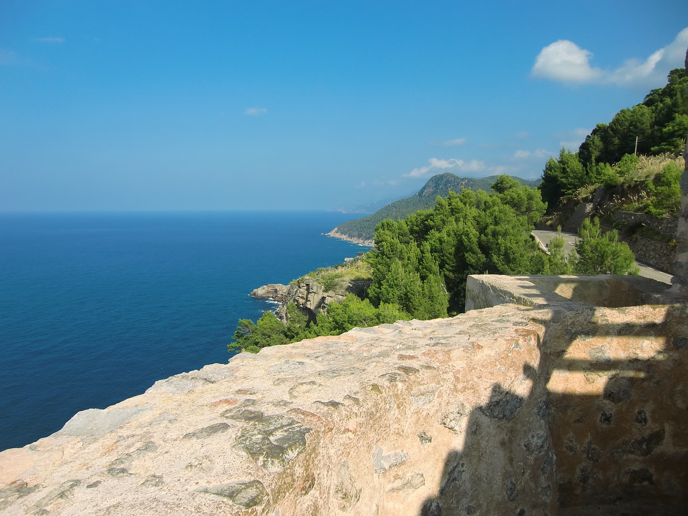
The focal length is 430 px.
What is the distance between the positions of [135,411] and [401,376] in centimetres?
149

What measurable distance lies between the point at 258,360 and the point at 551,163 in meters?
35.2

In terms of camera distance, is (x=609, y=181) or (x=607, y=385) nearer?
(x=607, y=385)

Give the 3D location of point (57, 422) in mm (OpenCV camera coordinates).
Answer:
(-17682, 10178, 26453)

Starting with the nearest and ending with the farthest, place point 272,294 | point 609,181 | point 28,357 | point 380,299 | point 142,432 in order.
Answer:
point 142,432 < point 380,299 < point 609,181 < point 28,357 < point 272,294

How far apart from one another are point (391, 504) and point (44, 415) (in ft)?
107

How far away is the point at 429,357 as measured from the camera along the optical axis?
2.90 meters

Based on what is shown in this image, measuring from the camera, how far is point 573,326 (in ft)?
11.0

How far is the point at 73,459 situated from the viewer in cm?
187

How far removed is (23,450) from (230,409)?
2.97 ft

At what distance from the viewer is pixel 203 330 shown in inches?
1644

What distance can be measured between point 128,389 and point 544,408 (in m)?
32.8

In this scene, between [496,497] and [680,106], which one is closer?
[496,497]

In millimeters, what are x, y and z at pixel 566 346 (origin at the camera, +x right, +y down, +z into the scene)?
(1750, 700, 3371)

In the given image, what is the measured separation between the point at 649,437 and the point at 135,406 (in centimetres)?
383

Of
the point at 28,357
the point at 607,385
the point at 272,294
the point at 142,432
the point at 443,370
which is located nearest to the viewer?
the point at 142,432

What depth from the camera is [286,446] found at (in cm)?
193

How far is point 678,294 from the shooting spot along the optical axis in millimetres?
3672

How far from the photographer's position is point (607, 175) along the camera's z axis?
23094 mm

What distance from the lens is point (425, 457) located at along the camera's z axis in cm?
258

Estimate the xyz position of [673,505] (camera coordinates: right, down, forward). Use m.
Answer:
(2.69, 2.02, 3.50)

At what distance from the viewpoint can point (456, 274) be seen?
1850 centimetres

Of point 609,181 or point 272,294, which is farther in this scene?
point 272,294
